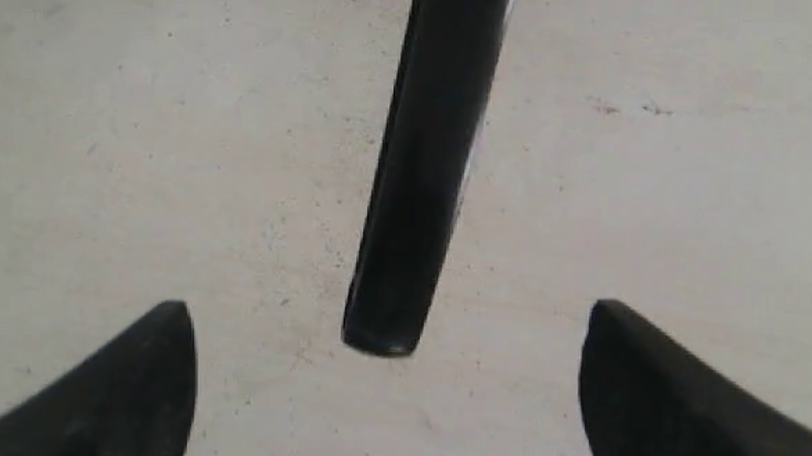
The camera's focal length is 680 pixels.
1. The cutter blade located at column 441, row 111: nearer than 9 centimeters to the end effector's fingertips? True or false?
True.
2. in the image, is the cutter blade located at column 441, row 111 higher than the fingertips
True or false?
True.
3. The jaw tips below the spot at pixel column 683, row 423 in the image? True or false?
False.
